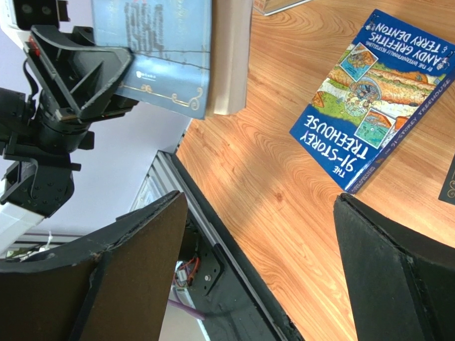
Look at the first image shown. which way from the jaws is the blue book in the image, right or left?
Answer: Right.
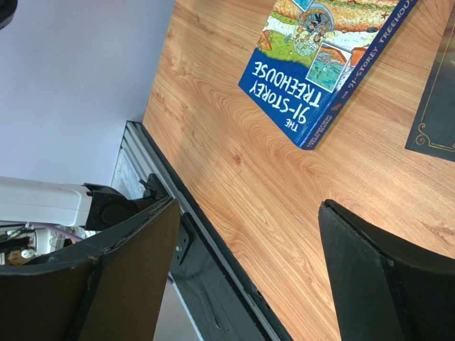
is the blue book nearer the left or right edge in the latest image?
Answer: Right.
